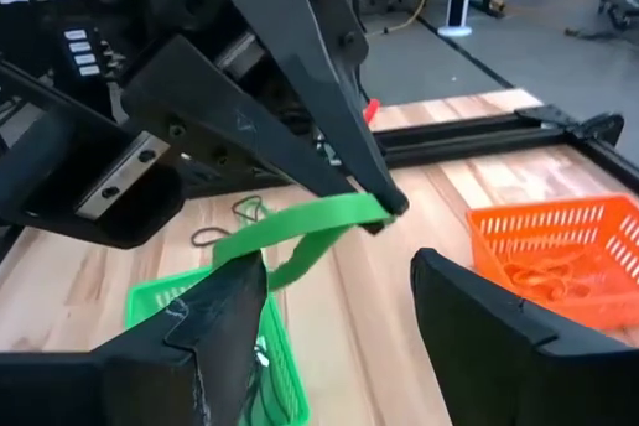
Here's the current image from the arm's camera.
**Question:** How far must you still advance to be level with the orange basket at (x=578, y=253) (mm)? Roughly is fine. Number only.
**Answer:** 247

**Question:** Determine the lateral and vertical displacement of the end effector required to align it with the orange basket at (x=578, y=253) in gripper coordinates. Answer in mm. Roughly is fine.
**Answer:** right 251, then down 128

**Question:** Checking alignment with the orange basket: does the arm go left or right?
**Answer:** right

